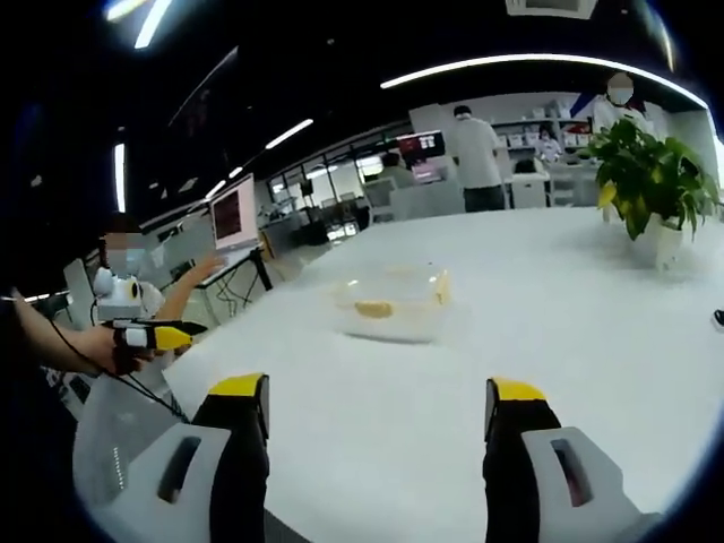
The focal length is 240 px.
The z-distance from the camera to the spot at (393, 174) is 92 inches.
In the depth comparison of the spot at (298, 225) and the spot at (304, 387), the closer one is the spot at (304, 387).
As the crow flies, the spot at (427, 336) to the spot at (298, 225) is 207 inches.
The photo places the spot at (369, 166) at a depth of 208 inches.
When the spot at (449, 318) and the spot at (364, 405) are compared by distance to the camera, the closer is the spot at (364, 405).
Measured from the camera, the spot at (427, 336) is 14 inches away.
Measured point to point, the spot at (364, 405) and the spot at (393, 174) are 95 inches apart.
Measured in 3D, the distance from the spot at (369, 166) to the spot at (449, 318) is 219 inches.
